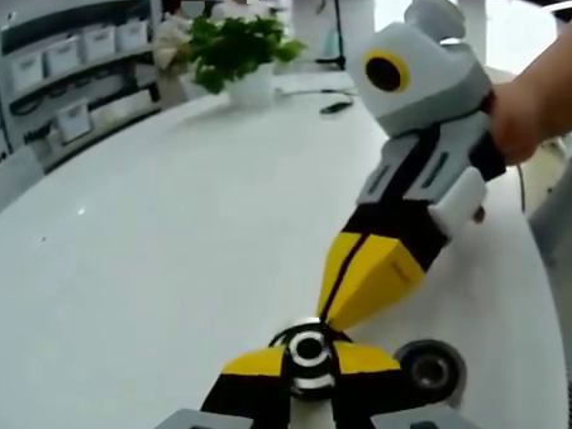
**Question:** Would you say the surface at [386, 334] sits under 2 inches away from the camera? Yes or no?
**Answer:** No

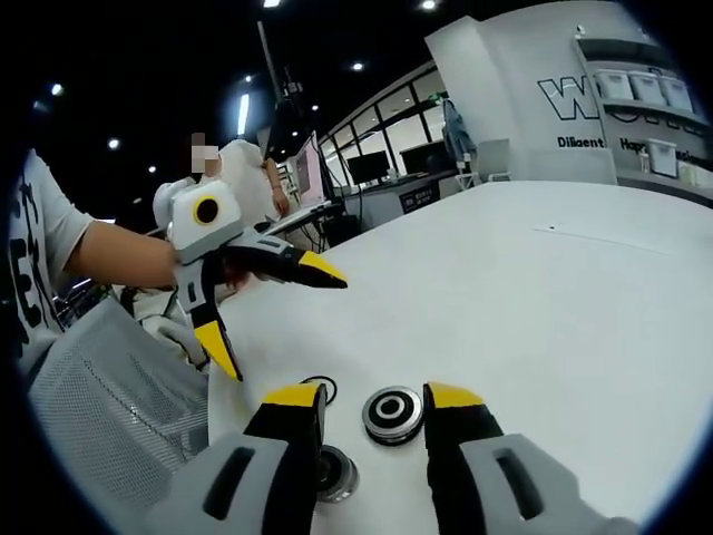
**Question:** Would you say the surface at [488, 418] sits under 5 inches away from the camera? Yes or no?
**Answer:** Yes

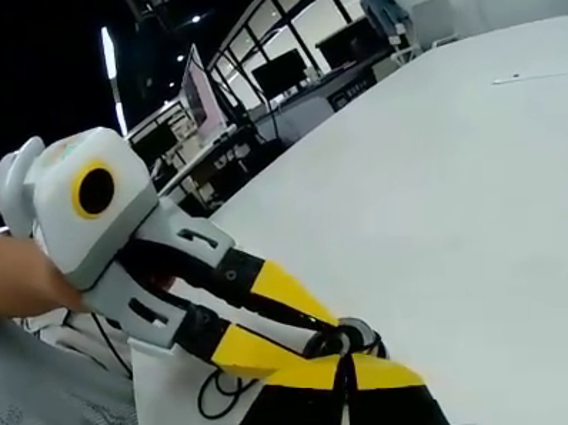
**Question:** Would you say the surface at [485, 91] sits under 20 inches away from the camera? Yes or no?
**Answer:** Yes

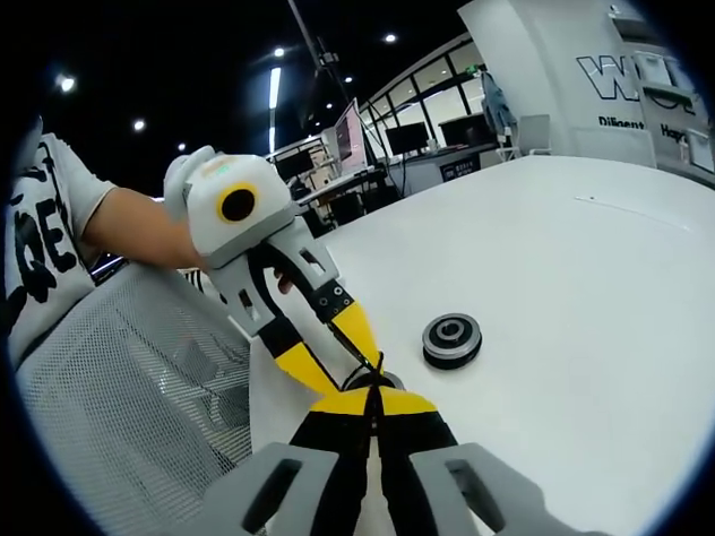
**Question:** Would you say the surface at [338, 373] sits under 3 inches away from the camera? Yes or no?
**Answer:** No

